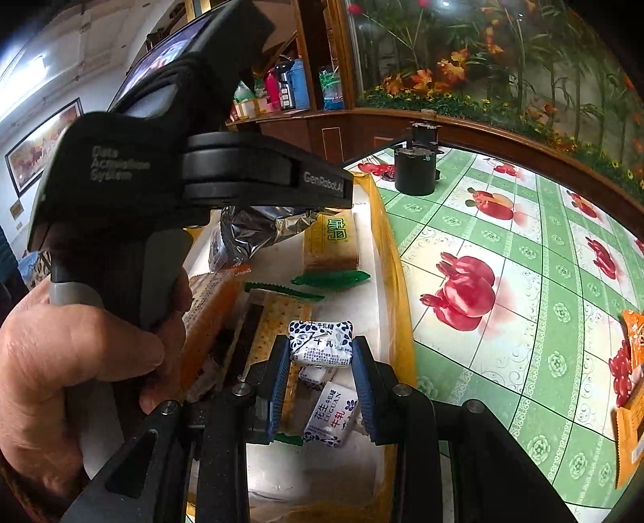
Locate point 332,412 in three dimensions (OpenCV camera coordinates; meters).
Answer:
(0.007, 0.072, 0.117)

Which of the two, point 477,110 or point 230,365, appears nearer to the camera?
point 230,365

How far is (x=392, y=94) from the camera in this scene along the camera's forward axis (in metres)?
0.974

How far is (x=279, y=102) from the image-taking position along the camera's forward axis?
4.695ft

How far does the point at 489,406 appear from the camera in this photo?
112 mm

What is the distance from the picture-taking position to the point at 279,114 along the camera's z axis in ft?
4.229

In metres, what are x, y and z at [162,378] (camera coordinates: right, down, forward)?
(-0.063, 0.041, 0.080)

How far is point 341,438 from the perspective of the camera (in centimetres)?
10.8

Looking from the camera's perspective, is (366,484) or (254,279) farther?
(254,279)

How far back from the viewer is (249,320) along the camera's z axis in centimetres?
15.6

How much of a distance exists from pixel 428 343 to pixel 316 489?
0.390 feet

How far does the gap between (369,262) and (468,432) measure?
0.546ft

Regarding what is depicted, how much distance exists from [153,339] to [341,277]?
14.4 centimetres

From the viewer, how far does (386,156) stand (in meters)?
0.408

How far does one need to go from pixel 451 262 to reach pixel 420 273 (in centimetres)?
3.6

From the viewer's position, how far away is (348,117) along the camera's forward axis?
1.159 metres

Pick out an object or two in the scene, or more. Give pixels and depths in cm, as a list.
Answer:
- small blue-and-white wrapped candy [321,342]: 12.3 cm
- long yellow-wrapped pack [332,246]: 20.5 cm

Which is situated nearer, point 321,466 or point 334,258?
point 321,466
